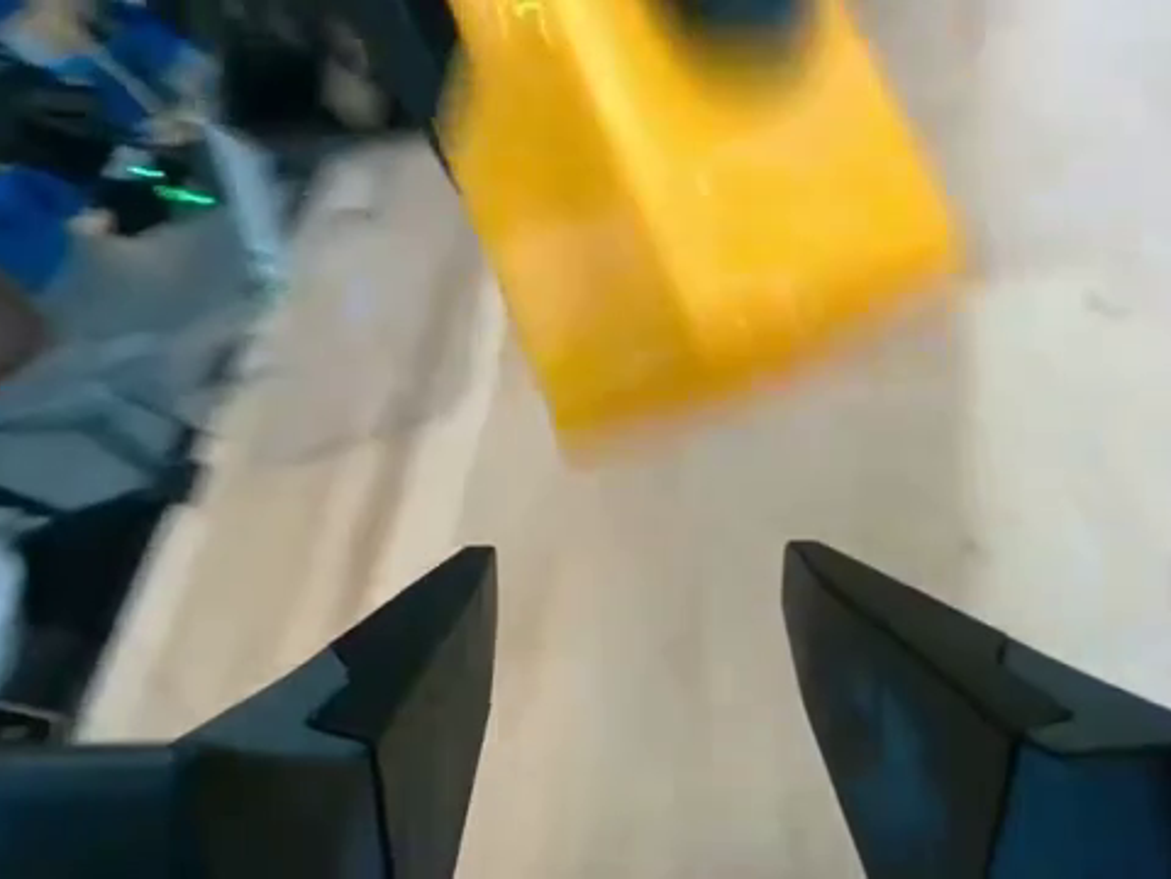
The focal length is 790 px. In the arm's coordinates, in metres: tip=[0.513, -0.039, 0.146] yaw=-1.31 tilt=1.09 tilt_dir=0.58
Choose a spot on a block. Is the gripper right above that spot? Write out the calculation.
Block: at (691, 181)
Going straight down, the gripper lands at: (875, 794)
Offset right in the image ≈ 0.027 m, after correcting for the viewing angle (in raw pixels, the point is left of the landing spot)
Offset up in the image ≈ 0.024 m
Image right, in the arm's axes = (cos(yaw), sin(yaw)) = (cos(-1.31), sin(-1.31)) = (0.258, -0.966)
Image up, in the arm's axes = (-sin(yaw), cos(yaw)) = (0.966, 0.258)
Move = offset right * image right + offset up * image up = 0.027 * (0.258, -0.966) + 0.024 * (0.966, 0.258) = (0.030, -0.020) m
Goal = tip + move = (0.513, -0.039) + (0.030, -0.020) = (0.543, -0.059) m
Length of the move = sqrt(0.030^2 + (-0.020)^2) = 0.036 m
Lined up (within 0.02 m)? 0.036 >= 0.02, so no
